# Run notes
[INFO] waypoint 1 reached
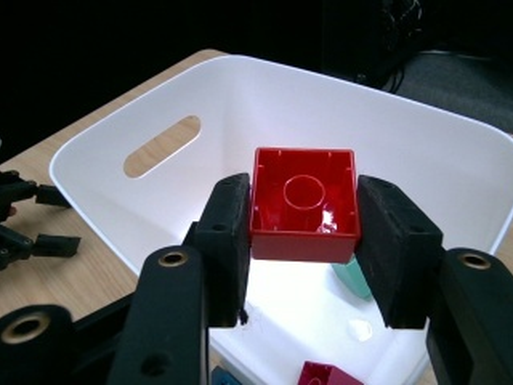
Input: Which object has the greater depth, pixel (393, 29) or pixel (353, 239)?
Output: Pixel (393, 29)
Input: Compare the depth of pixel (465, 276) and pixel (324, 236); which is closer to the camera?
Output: Pixel (465, 276)
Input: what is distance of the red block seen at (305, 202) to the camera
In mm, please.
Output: 109mm
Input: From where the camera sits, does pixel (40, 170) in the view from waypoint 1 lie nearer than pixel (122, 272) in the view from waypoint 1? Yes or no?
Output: No
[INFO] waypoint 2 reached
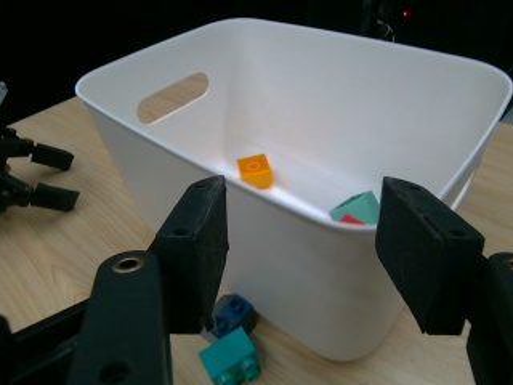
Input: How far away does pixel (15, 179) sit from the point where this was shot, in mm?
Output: 340mm
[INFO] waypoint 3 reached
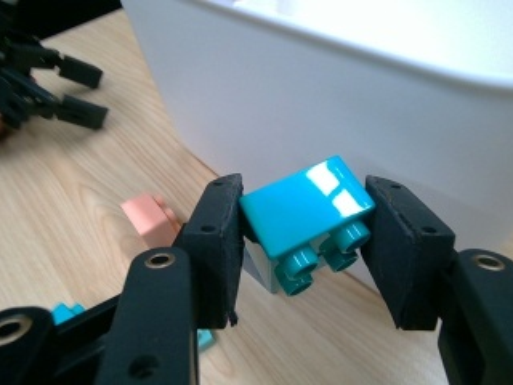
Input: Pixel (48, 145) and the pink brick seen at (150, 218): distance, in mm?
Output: 187mm
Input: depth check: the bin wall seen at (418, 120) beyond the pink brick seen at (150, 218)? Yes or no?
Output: No
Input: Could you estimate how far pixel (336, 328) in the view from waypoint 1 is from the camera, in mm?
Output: 271mm
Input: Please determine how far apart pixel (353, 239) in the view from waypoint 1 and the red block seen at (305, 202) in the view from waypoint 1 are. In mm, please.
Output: 20mm
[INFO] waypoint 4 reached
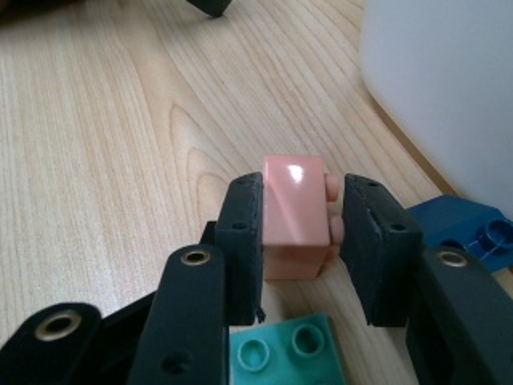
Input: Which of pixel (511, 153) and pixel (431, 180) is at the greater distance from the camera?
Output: Pixel (431, 180)
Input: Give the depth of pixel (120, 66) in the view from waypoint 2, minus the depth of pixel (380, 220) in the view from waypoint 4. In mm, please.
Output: 206mm
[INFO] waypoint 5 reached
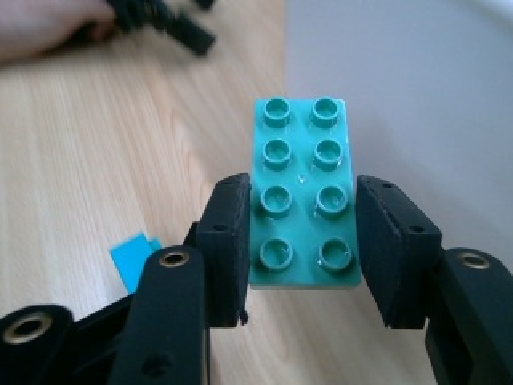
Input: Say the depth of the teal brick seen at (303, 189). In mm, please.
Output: 121mm
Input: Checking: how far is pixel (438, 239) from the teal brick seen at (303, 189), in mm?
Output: 55mm
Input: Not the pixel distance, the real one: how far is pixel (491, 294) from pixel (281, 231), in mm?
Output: 61mm
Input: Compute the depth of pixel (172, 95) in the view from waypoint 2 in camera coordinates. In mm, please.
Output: 561mm
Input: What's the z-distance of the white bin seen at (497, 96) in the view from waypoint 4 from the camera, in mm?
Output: 90mm
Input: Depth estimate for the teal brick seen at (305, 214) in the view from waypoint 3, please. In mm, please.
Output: 93mm
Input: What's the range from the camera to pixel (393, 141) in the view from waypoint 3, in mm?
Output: 109mm
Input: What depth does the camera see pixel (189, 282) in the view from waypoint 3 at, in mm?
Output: 66mm
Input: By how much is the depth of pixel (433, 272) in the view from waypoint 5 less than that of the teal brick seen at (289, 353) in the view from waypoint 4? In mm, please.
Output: 29mm
